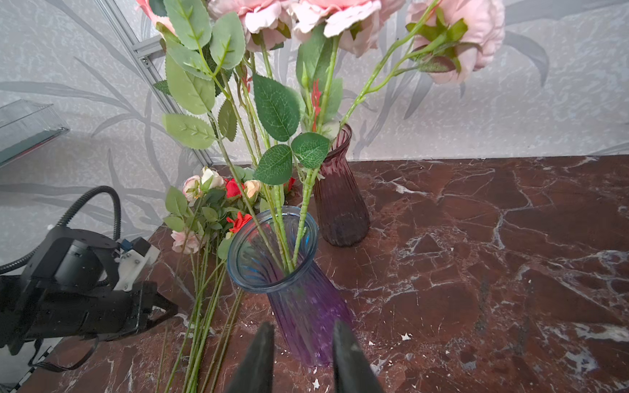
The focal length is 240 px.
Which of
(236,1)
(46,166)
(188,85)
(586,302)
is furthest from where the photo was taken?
(46,166)

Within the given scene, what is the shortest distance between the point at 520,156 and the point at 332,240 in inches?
17.14

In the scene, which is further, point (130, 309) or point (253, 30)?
point (130, 309)

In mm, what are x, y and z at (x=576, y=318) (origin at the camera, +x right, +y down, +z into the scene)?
(334, 145, 336)

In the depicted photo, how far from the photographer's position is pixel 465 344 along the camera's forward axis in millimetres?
343

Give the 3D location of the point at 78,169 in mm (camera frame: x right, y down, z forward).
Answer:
(-622, -66, 603)

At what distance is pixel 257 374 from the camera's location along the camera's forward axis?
2.62 inches

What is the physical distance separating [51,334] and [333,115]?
40.2 centimetres

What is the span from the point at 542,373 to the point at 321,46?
1.373ft

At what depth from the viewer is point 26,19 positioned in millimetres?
503

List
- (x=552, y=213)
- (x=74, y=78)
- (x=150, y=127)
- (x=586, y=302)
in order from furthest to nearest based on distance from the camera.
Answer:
1. (x=150, y=127)
2. (x=74, y=78)
3. (x=552, y=213)
4. (x=586, y=302)

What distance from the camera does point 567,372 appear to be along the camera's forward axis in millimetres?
304

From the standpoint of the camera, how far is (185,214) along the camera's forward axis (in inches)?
21.64

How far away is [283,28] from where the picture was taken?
20.5cm

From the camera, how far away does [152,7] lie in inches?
7.70

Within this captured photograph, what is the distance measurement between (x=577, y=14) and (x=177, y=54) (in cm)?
58.5

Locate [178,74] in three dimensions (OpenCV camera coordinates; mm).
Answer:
(-139, -116, 237)

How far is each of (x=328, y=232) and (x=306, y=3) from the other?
0.384 m

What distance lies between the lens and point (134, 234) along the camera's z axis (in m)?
0.737

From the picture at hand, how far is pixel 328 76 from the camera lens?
0.622 ft

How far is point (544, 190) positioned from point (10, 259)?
110.8cm

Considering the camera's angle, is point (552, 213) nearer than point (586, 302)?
No
